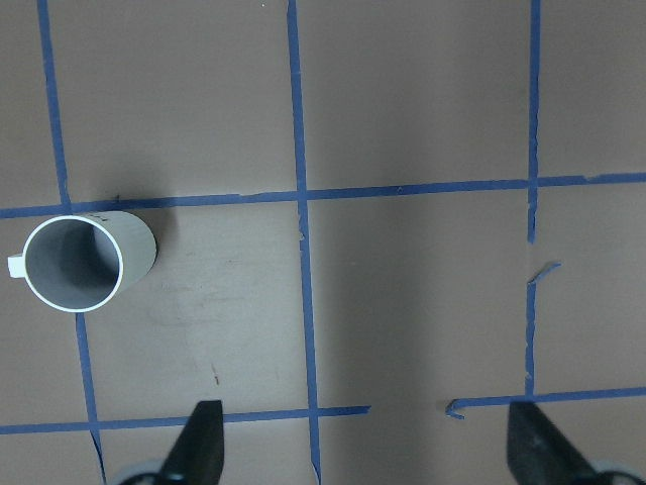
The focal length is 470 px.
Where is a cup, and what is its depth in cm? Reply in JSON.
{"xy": [77, 262], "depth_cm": 46.3}
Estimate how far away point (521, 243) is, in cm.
49.2
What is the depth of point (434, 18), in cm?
45.7
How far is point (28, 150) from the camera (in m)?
0.467
